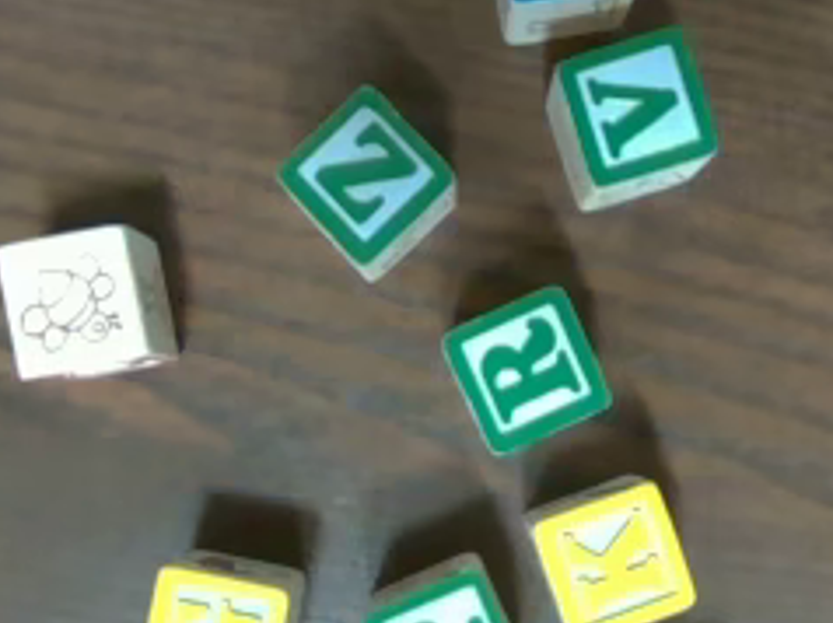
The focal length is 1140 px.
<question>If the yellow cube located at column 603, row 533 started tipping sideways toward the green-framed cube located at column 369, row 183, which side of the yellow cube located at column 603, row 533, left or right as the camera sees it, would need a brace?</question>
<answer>Left.</answer>
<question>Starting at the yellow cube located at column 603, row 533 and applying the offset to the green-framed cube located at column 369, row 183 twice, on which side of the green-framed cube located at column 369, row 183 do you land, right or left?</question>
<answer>Left.</answer>
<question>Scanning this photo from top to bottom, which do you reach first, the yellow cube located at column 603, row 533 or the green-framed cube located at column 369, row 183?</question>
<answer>The green-framed cube.</answer>
